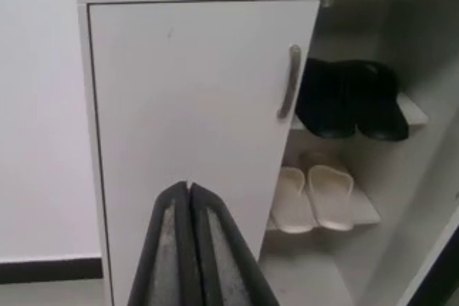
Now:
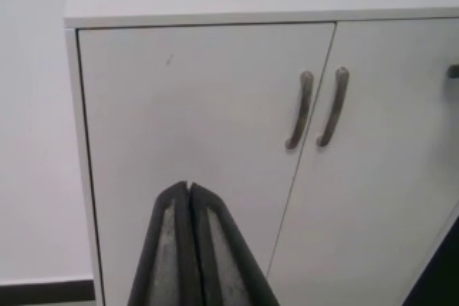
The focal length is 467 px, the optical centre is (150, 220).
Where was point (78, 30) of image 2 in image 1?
[90, 5]
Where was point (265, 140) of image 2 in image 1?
[258, 110]
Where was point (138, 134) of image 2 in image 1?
[142, 103]
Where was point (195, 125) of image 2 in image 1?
[194, 96]
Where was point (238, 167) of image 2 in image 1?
[233, 136]
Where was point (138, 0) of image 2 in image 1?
out of view
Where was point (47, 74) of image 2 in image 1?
[58, 57]
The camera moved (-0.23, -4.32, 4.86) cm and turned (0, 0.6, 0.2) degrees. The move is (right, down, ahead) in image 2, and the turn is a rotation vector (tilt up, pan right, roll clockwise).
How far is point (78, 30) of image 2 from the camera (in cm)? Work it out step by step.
In image 1: (90, 5)
Lens distortion: small
With the camera's turn undone = (90, 5) rotated by (0, -0.6, -0.2) degrees = (84, 5)
Shift in y = 5 − 30 = -25 px
Pixels from centre = 5 − 220 = -215 px
Depth = (focal length × move down − pixels from centre × move ahead) ÷ shift = (467 × (-4.32) − (-215) × 4.86) ÷ (-25) = (-2017.44 − (-1044.9)) ÷ (-25) = -972.54 ÷ (-25) = 38.9 cm
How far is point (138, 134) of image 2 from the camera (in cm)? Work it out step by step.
In image 1: (142, 103)
Lens distortion: small
With the camera's turn undone = (142, 103) rotated by (0, -0.6, -0.2) degrees = (137, 103)
Shift in y = 103 − 134 = -31 px
Pixels from centre = 103 − 220 = -117 px
Depth = (focal length × move down − pixels from centre × move ahead) ÷ shift = (467 × (-4.32) − (-117) × 4.86) ÷ (-31) = (-2017.44 − (-568.62)) ÷ (-31) = -1448.82 ÷ (-31) = 46.7 cm
